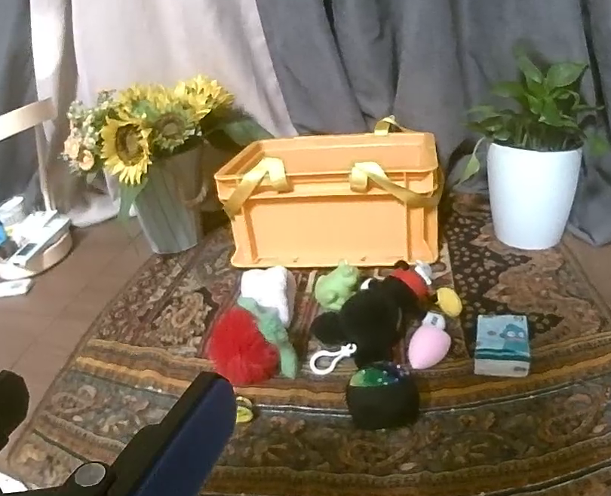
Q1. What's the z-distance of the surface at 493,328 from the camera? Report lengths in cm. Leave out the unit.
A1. 43

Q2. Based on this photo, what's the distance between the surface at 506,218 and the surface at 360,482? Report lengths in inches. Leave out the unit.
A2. 17

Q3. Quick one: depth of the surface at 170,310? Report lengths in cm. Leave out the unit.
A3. 60

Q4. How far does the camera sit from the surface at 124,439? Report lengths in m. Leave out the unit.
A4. 0.41

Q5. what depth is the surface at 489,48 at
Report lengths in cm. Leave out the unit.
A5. 65

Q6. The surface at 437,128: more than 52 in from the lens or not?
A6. No

